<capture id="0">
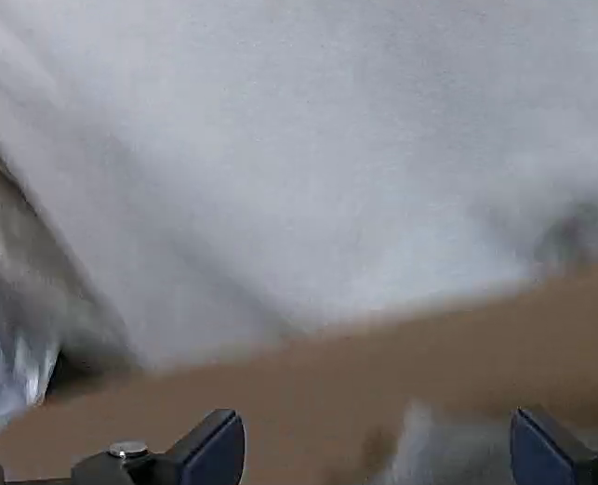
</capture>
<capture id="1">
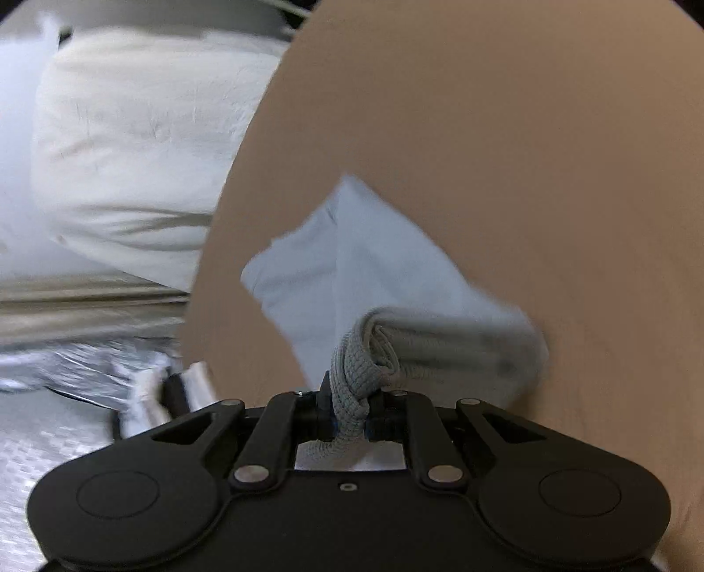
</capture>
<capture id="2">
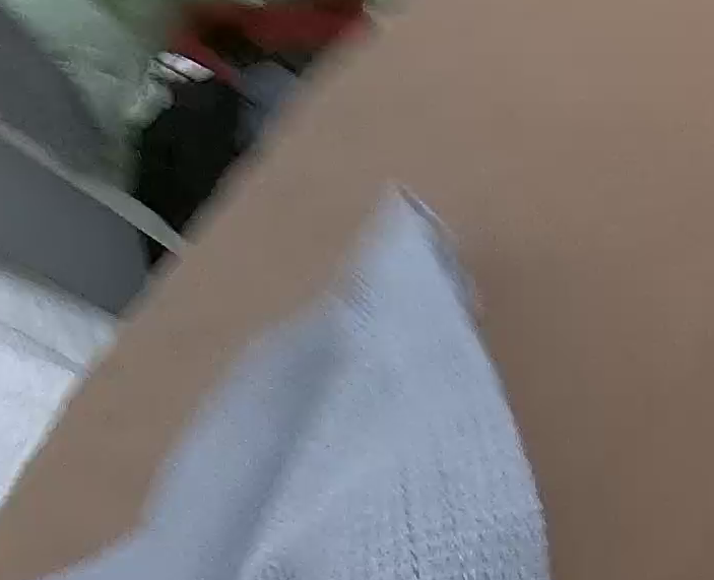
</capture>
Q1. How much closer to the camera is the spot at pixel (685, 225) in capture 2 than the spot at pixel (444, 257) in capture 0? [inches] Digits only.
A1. 10.9

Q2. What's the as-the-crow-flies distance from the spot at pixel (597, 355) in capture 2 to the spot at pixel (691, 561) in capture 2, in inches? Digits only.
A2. 2.2

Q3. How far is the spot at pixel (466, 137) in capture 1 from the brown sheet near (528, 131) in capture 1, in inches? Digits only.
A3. 2.2

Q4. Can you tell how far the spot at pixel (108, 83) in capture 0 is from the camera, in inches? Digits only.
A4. 19.2

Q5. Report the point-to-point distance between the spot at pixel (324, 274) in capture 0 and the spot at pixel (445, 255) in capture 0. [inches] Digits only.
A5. 3.6

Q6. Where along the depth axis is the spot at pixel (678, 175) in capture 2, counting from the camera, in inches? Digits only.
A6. 6.9

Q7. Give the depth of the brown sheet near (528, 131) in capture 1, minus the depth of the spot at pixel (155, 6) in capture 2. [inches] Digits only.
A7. -23.8

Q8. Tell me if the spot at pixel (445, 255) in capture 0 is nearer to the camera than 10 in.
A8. No.

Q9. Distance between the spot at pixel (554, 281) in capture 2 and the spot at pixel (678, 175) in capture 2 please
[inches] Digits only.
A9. 1.7

